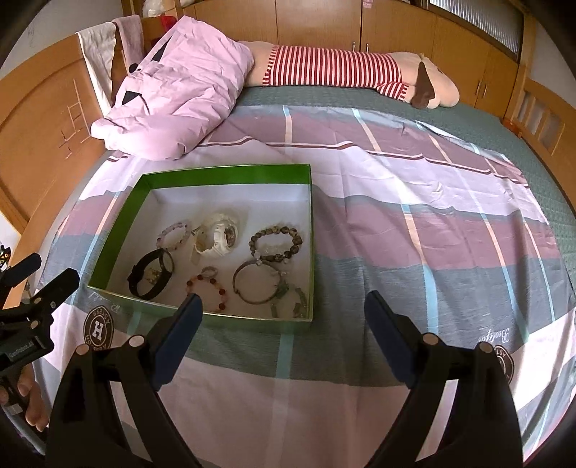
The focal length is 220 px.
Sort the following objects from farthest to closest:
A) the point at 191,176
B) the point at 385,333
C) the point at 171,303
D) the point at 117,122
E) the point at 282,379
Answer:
the point at 117,122, the point at 191,176, the point at 171,303, the point at 282,379, the point at 385,333

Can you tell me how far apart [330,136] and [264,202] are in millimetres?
247

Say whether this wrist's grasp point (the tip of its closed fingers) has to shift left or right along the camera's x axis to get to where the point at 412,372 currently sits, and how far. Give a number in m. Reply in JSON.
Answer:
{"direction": "right", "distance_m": 0.044}

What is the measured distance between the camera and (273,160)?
1.328ft

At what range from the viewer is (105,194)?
0.40m

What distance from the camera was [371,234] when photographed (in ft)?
0.99

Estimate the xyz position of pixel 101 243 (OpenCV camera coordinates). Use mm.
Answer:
(-350, 16, 316)

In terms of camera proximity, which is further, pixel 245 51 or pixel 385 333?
pixel 245 51

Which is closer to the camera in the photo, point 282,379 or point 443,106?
point 282,379

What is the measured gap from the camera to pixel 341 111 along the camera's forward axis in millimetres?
539

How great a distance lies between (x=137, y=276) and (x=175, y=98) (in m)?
0.43

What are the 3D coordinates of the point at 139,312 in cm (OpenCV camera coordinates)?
(-20.1, 10.8, 24.5)

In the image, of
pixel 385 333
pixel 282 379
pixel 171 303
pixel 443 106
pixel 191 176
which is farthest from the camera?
pixel 443 106

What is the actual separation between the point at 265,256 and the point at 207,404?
20.0cm

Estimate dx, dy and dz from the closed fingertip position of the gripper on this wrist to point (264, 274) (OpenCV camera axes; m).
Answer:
(-0.027, 0.013, 0.145)

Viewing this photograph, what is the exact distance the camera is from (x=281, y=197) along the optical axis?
335 millimetres

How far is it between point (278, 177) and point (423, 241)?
23.8 centimetres

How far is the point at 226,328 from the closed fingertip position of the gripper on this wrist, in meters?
0.14

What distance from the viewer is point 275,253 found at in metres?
0.29

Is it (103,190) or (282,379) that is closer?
(282,379)

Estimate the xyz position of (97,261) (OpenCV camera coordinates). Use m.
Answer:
(-0.245, 0.036, 0.212)

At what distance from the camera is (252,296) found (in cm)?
25.8

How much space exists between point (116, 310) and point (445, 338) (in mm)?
455

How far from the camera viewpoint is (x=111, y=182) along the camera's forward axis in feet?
1.40

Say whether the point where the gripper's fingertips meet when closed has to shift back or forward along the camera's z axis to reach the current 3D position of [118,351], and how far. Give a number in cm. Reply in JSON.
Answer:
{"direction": "back", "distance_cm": 7.2}

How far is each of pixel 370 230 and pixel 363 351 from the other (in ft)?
0.56

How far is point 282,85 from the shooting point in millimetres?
708
